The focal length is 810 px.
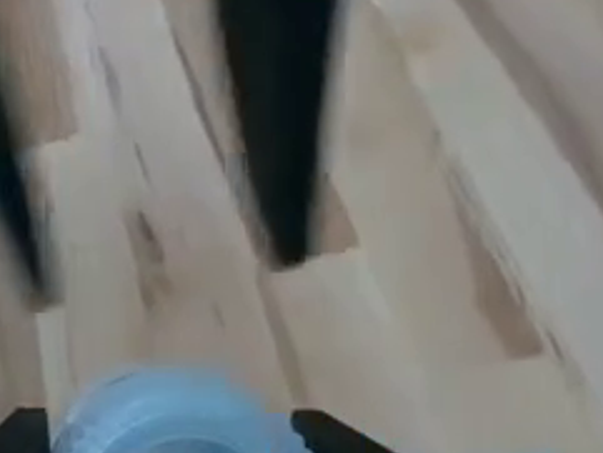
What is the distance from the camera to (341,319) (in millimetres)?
310

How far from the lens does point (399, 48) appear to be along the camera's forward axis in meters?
0.40

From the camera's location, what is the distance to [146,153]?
36.8cm

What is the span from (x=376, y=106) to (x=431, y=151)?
0.04 m

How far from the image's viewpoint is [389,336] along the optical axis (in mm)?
305

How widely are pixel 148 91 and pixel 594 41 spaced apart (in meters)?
0.20

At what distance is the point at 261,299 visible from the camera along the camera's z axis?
0.32 meters

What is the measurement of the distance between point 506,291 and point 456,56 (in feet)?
0.42

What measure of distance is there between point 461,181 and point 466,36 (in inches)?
3.47

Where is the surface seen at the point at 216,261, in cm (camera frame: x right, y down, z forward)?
(-3.5, 1.4, 32.9)

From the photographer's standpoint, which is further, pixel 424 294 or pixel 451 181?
pixel 451 181

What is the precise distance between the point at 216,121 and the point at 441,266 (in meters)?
0.12

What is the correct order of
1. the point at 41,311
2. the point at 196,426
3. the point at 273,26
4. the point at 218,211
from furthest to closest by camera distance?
the point at 218,211, the point at 41,311, the point at 273,26, the point at 196,426

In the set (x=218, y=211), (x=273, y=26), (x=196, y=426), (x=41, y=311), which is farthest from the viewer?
(x=218, y=211)

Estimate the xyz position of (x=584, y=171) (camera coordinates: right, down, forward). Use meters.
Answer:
(0.106, -0.020, 0.352)

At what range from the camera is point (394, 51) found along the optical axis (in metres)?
0.40

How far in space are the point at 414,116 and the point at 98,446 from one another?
0.30 metres

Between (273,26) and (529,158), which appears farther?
(529,158)

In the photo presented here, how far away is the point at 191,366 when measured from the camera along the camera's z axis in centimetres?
29.8

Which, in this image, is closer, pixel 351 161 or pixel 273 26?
pixel 273 26

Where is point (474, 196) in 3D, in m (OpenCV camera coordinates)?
(0.065, -0.011, 0.346)

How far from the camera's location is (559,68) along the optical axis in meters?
0.39

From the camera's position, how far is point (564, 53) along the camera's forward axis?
15.55 inches
